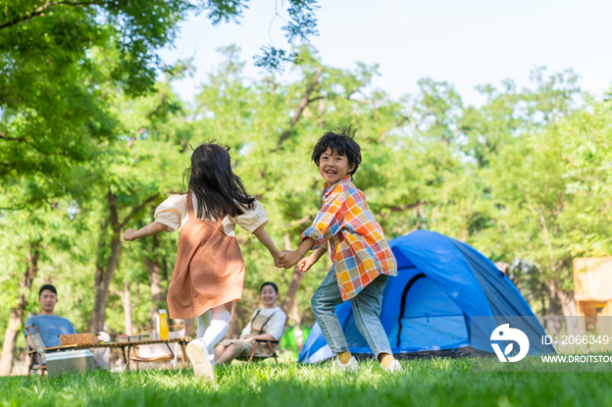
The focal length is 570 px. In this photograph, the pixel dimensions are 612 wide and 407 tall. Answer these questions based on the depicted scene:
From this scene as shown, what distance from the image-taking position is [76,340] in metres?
5.88

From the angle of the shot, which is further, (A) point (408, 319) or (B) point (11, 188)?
(B) point (11, 188)

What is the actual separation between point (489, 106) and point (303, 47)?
18169 millimetres

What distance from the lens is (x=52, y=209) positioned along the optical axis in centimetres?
1379

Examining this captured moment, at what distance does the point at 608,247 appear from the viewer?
53.3ft

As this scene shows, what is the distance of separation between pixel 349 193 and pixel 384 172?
17.5 metres

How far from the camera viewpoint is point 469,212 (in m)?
25.3

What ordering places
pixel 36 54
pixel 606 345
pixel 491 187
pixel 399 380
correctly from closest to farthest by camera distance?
1. pixel 399 380
2. pixel 606 345
3. pixel 36 54
4. pixel 491 187

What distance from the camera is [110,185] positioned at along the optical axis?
17.3m

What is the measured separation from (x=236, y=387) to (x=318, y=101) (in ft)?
75.7

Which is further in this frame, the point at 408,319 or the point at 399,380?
the point at 408,319

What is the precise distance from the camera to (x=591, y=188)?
14.7 metres

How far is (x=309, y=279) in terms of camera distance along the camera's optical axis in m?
26.2

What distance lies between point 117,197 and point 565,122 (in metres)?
15.5

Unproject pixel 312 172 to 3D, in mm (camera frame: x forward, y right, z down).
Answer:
(20040, 223, -1096)

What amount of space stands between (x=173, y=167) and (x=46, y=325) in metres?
11.2

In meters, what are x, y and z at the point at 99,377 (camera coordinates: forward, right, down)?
(3.94, -1.41, 1.18)

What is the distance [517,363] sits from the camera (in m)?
3.70

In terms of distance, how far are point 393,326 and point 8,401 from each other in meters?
4.89

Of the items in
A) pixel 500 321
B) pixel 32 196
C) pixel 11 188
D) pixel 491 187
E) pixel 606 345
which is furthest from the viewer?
pixel 491 187

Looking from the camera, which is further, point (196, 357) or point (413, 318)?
point (413, 318)

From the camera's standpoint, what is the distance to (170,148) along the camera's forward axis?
1941 cm

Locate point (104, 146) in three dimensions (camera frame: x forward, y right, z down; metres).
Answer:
(17.14, -5.98, -1.69)
